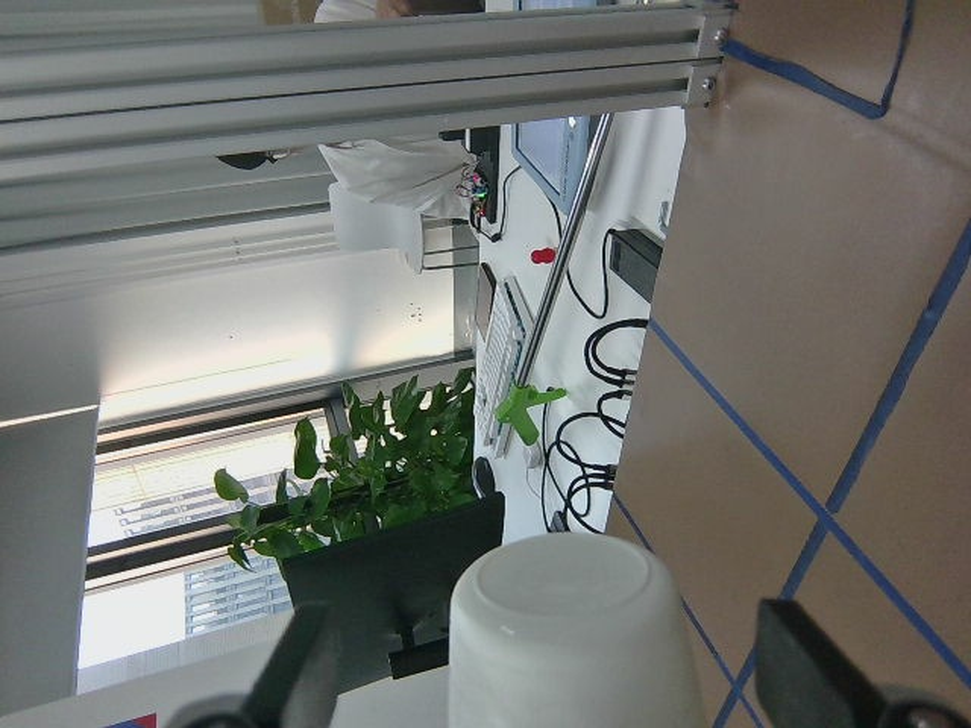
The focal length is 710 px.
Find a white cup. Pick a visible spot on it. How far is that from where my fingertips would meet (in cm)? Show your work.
Where the fingertips would meet: at (540, 618), depth ≈ 16.0 cm
White cup: at (568, 636), depth ≈ 19.0 cm
Ahead = object depth - fingertip depth = 19.0 - 16.0 = 3.0 cm
Right of the fingertips ≈ 1.0 cm
Down from the fingertips ≈ 1.6 cm
Straight-line distance = √(ahead² + right² + down²) = √(3.0² + 1.0² + 1.6²) = 3.5 cm
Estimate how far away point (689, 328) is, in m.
0.584
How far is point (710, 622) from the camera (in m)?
0.649
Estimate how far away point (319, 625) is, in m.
0.135
